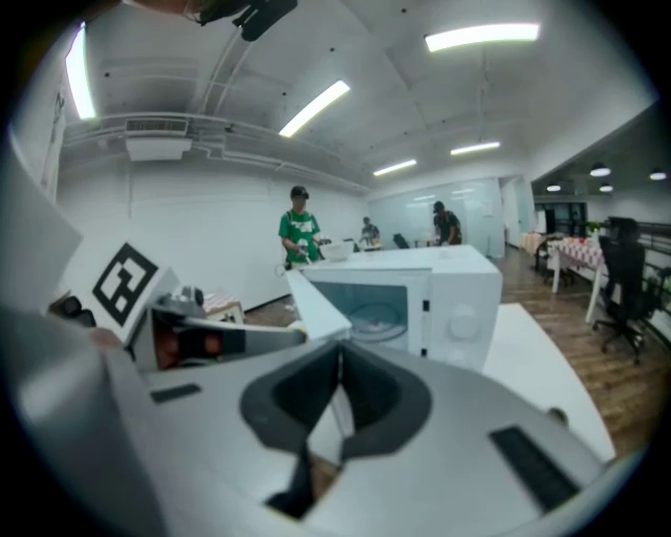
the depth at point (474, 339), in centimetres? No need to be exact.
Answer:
Roughly 18 cm
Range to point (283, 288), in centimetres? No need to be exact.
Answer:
Roughly 332 cm
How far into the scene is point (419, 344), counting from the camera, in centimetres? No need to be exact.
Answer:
Roughly 26 cm
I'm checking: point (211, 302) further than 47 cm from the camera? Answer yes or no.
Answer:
Yes
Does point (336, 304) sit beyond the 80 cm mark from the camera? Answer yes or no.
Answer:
No
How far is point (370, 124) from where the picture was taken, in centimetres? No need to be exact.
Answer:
Roughly 303 cm
